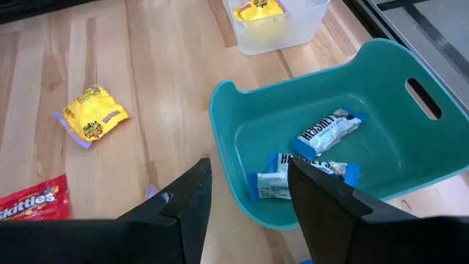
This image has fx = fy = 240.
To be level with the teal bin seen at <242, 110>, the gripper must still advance 16.7 centimeters.
